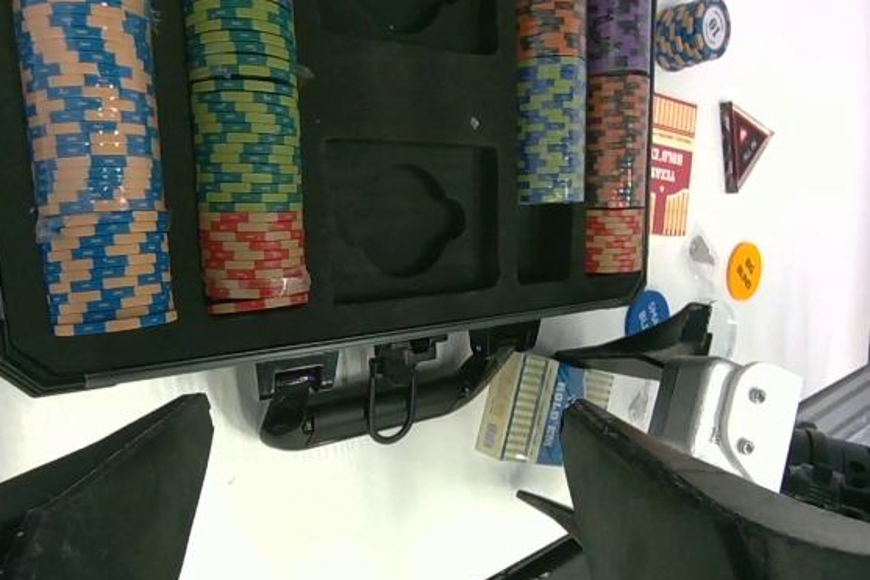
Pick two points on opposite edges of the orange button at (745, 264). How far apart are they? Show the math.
Real size ≈ 4.8 cm
Edges: (745, 243), (745, 299)
Size in pixels = 299 − 243 = 56 px
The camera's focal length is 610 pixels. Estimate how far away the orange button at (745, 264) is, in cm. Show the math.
Distance = focal length × real size / size in pixels = 610 × 4.8 / 56 = 52.3 cm
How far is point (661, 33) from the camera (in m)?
0.407
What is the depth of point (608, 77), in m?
0.308
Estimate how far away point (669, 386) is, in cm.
24.2
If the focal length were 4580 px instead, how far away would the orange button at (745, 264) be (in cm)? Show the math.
Distance = focal length × real size / size in pixels = 4580 × 4.8 / 56 = 392.6 cm
